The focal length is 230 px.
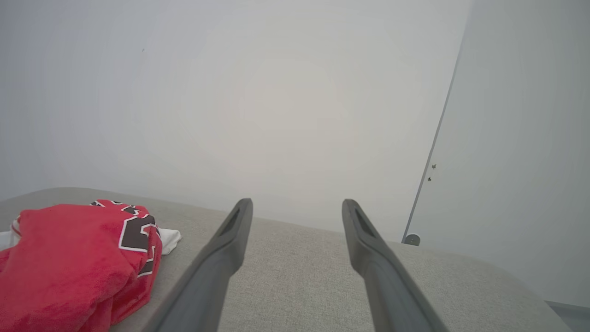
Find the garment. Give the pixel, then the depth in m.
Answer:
(73, 258), 0.198 m

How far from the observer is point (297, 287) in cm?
30.6

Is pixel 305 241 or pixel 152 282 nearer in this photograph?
pixel 152 282

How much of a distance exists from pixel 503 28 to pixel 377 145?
0.355 metres

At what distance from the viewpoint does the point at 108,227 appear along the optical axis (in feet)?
0.776

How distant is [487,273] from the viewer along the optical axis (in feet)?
1.295

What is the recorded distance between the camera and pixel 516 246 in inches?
23.70

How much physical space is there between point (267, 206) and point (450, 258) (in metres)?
0.452

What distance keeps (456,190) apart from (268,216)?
1.688ft

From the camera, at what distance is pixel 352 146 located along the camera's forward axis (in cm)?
58.5

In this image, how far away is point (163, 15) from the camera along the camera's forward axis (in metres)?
0.558

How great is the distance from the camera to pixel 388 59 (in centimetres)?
51.4

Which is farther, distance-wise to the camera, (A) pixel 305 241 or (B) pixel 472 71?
(B) pixel 472 71

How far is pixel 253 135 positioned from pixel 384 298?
1.906 ft

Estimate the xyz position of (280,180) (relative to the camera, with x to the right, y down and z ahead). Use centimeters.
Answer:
(-3.8, 4.1, 64.3)

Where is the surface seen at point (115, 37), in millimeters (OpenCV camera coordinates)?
(-479, -345, 591)

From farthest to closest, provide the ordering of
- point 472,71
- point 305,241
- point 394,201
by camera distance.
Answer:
point 394,201
point 472,71
point 305,241

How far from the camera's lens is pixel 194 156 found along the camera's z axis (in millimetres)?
660
